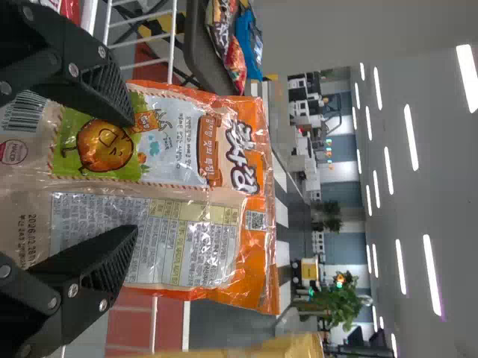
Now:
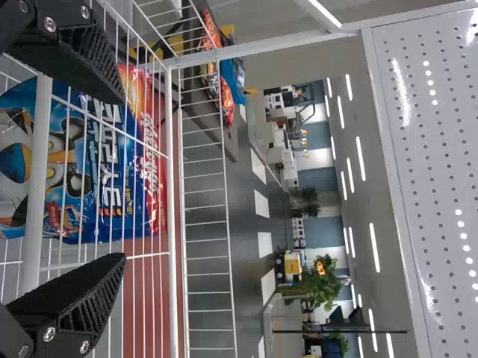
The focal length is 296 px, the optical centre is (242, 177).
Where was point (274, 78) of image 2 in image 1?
[297, 62]
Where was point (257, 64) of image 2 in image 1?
[278, 43]
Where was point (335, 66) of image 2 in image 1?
[366, 49]
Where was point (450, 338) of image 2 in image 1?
out of view
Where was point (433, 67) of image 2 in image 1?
out of view
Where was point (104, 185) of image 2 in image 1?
out of view
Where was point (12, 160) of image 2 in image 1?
out of view
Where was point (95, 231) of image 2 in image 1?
out of view
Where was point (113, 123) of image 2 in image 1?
out of view
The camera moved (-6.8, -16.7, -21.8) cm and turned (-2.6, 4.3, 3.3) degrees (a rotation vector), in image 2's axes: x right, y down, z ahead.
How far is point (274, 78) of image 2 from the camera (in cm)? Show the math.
Match in image 1: (297, 62)
Lens distortion: small
With the camera's turn undone = (297, 62) rotated by (2.6, -4.3, -3.3) degrees = (268, 45)
Disparity in y = 45 - 78 = -33 px
Pixels from centre = 45 - 177 = -132 px
Depth = (focal length * move down - pixels from centre * move ahead) / disparity = (296 * (-16.7) - (-132) * (-21.8)) / (-33) = (-4943.2 - 2877.6) / (-33) = -7820.8 / (-33) = 237.0 cm
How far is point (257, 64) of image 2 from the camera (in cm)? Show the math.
Match in image 1: (278, 43)
Lens distortion: small
With the camera's turn undone = (278, 43) rotated by (2.6, -4.3, -3.3) degrees = (248, 26)
Disparity in y = 26 - 64 = -38 px
Pixels from centre = 26 - 177 = -151 px
Depth = (focal length * move down - pixels from centre * move ahead) / disparity = (296 * (-16.7) - (-151) * (-21.8)) / (-38) = (-4943.2 - 3291.8) / (-38) = -8235 / (-38) = 216.7 cm
